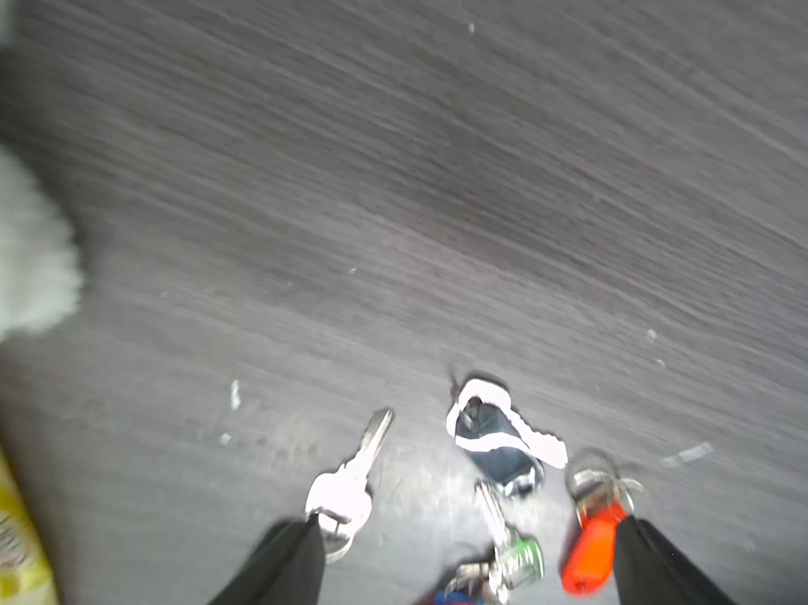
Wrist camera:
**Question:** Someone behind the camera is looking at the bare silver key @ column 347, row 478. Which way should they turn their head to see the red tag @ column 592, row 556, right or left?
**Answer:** Right

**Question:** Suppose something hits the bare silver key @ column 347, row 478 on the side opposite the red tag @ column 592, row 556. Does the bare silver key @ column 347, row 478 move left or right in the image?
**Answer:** Right

